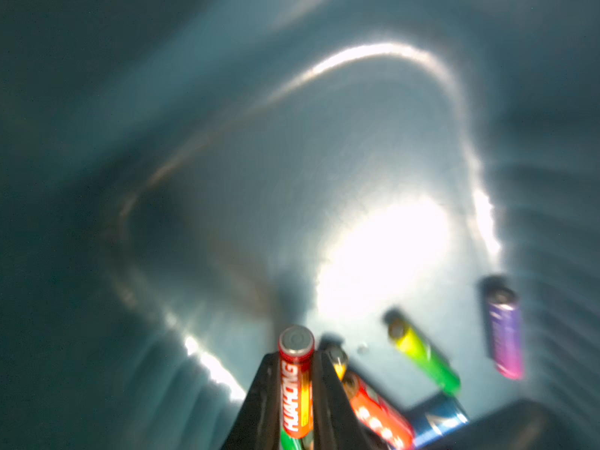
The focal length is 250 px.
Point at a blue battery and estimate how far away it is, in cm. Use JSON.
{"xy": [439, 416], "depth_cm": 13.2}
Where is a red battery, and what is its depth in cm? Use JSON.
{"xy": [296, 341], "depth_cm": 8.8}
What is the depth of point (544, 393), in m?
0.121
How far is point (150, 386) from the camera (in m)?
0.095
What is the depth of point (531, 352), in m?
0.114
